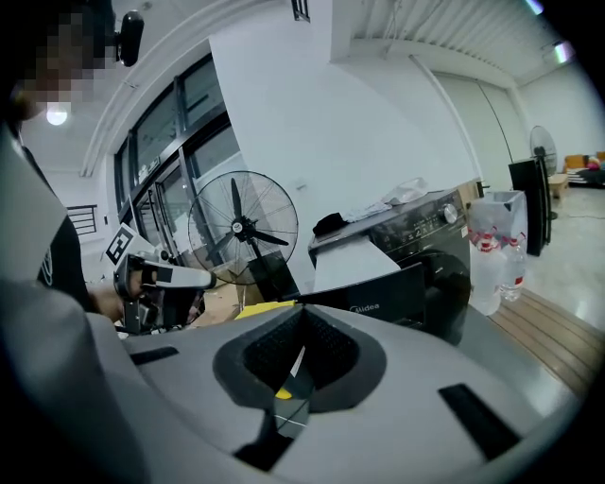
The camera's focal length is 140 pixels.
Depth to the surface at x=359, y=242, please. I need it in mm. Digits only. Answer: 425
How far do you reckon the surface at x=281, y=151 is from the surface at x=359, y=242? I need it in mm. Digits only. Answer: 1103
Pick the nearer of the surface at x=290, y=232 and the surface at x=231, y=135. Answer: surface at x=290, y=232
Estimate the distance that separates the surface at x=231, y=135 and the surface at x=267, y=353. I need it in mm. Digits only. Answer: 2218
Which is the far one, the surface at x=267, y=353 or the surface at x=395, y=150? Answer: surface at x=395, y=150
